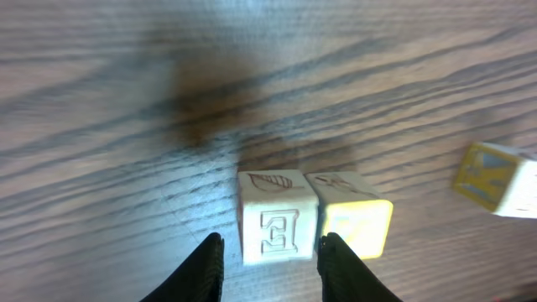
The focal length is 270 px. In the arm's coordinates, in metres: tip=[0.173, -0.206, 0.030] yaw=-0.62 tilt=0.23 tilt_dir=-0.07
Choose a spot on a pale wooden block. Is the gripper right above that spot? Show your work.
Pale wooden block: at (278, 197)
Spot straight below the gripper: (260, 225)
Offset right in the picture ≈ 0.007 m
Offset up in the picture ≈ 0.010 m
Picture right, in the arm's axes = (cos(yaw), sin(yaw)) = (cos(-0.62), sin(-0.62)) = (0.814, -0.581)
Picture up, in the arm's axes = (-sin(yaw), cos(yaw)) = (0.581, 0.814)
Move = offset right * picture right + offset up * picture up = 0.007 * (0.814, -0.581) + 0.010 * (0.581, 0.814) = (0.012, 0.004) m
New position = tip + move = (0.173, -0.206) + (0.012, 0.004) = (0.185, -0.202) m
Length of the move = sqrt(0.012^2 + 0.004^2) = 0.013 m
Lined up (within 0.02 m)? 0.013 < 0.02, so yes
